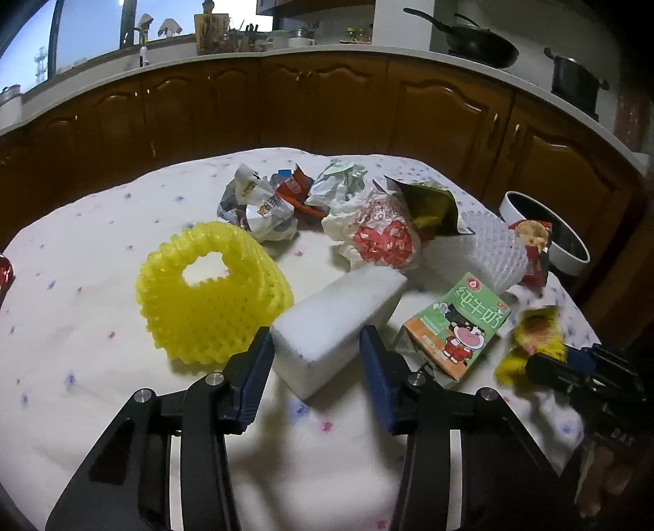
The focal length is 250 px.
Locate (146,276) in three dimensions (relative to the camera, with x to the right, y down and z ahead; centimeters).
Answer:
(-7.8, 0.3, 9.9)

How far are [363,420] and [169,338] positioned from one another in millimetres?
115

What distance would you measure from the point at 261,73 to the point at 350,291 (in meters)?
1.608

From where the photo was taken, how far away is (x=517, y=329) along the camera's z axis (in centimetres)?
13.0

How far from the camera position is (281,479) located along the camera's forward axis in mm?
93

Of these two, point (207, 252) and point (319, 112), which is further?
point (319, 112)

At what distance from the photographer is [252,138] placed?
144.6 centimetres

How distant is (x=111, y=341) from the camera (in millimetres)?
134

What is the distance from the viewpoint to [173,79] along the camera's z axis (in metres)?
0.889

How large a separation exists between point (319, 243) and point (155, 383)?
17.5cm

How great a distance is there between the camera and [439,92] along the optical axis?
22.77 inches

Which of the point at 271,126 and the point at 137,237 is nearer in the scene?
the point at 137,237

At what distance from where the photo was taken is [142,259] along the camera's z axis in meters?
0.197

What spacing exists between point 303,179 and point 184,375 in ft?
0.645

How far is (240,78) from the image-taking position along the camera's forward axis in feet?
3.686

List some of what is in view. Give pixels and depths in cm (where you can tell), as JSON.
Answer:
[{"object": "white foam block", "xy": [335, 323], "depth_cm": 11.2}, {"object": "yellow foam net", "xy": [213, 294]}, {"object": "green milk carton", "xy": [458, 327], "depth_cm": 13.5}, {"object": "flowered desk", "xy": [82, 368]}]

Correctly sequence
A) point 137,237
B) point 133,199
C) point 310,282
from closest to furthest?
point 310,282 < point 137,237 < point 133,199

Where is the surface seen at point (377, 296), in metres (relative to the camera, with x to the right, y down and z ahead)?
(0.032, 0.014, 0.126)
